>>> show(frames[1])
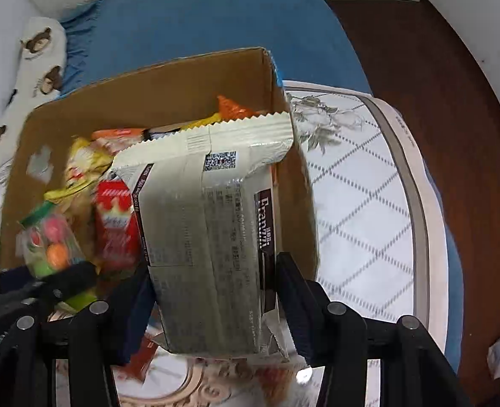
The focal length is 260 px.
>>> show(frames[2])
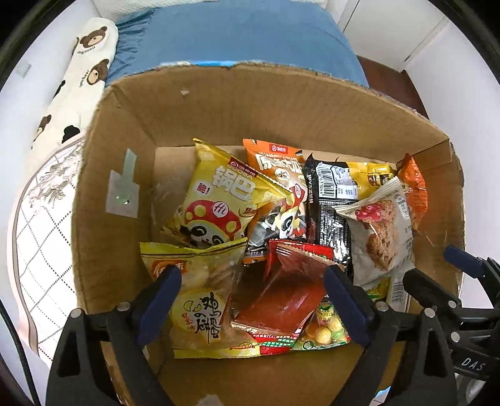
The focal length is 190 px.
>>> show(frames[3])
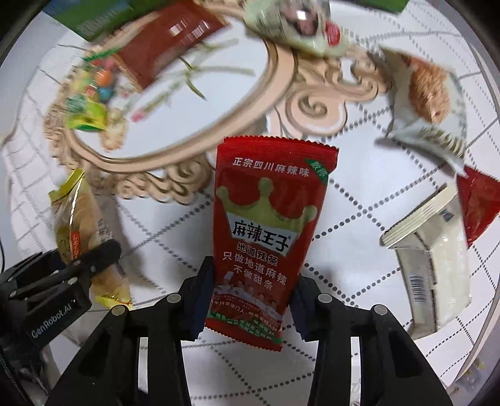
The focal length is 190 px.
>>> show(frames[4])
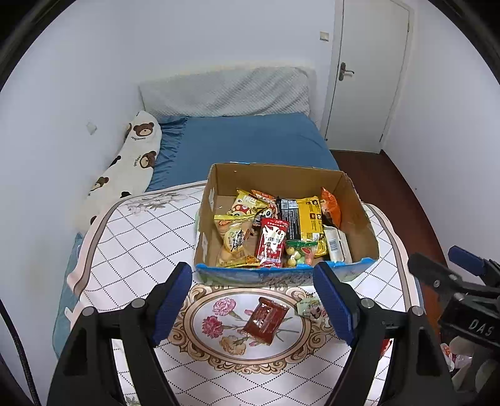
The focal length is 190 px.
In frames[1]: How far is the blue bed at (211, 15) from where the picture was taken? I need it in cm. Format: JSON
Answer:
{"value_cm": 89}
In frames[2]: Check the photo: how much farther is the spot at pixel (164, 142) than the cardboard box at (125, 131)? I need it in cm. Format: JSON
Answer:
{"value_cm": 6}
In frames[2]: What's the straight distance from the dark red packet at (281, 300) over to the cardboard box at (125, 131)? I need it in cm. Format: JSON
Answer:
{"value_cm": 18}
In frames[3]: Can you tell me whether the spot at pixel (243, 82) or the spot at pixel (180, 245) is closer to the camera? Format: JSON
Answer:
{"value": "spot at pixel (243, 82)"}
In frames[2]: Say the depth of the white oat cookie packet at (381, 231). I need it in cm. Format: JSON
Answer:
{"value_cm": 12}
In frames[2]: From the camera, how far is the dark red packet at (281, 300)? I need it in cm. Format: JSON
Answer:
{"value_cm": 14}
